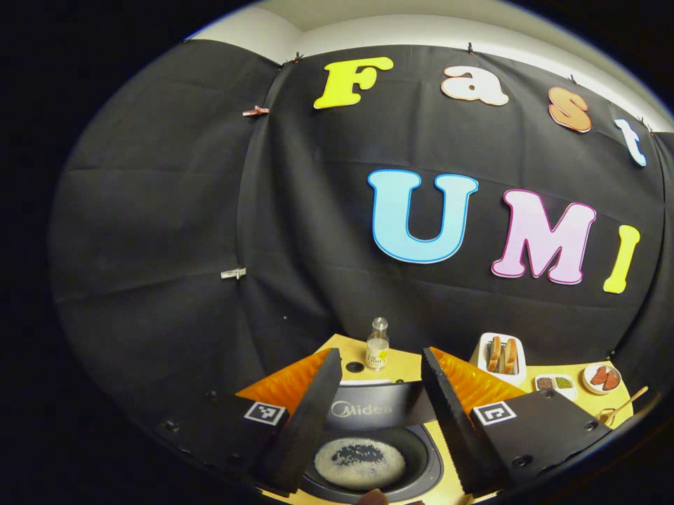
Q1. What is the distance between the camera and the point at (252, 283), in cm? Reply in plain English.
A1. The point at (252, 283) lies at roughly 89.1 centimetres from the camera.

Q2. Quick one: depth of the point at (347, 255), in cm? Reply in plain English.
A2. From the lens, the point at (347, 255) is about 76.4 centimetres away.

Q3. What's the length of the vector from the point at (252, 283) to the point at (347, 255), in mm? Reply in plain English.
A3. The 3D distance between the point at (252, 283) and the point at (347, 255) comes to 430 millimetres.

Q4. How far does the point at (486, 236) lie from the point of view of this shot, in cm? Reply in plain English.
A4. In camera coordinates, the point at (486, 236) has a depth of 56.9 centimetres.

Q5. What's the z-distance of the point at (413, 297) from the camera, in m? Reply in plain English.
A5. The point at (413, 297) sits 0.701 metres from the camera.

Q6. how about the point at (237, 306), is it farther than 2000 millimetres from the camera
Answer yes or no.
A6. No.

